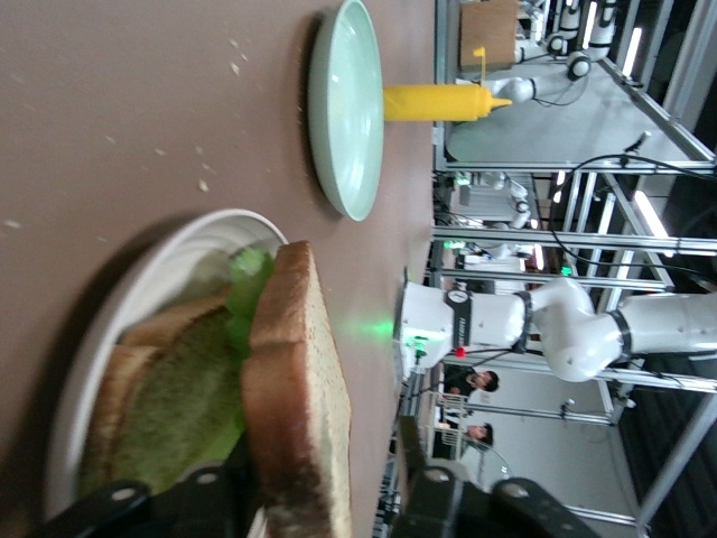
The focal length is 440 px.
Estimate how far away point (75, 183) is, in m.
0.16
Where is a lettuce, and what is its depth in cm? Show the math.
Pixel: (241, 275)
Edge pixels: (230, 340), (257, 247)
Size in pixels = sqrt((257 - 230)**2 + (340 - 247)**2) = 97 px
Actual size ~ 5.0 cm
Distance from the camera = focal length * actual size / size in pixels = 440 * 5.0 / 97 = 22.7 cm
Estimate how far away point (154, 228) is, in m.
0.20
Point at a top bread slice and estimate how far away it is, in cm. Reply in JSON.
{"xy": [297, 382], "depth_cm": 12.9}
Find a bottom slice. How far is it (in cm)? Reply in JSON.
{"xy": [169, 319], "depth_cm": 19.6}
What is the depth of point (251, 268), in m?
0.22
